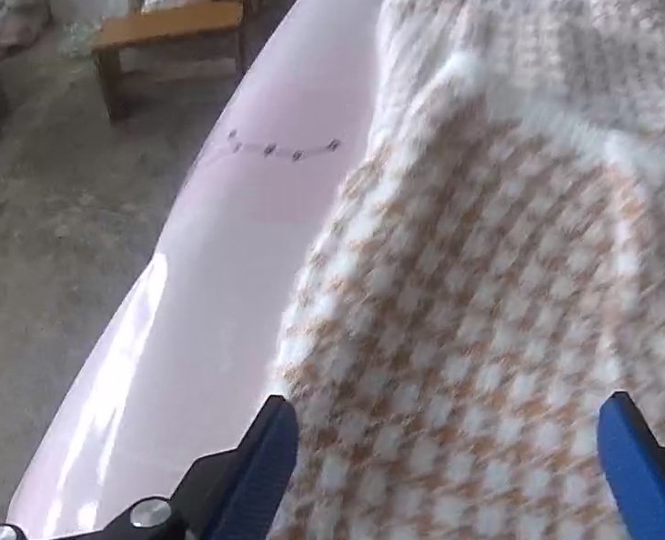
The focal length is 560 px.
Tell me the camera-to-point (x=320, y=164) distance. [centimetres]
24.5

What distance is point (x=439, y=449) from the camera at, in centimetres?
14.4

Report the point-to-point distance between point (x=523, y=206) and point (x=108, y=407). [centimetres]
16.5

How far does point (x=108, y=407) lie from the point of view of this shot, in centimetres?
18.8

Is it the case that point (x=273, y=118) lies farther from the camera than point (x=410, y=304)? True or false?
True

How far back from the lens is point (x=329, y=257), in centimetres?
17.6

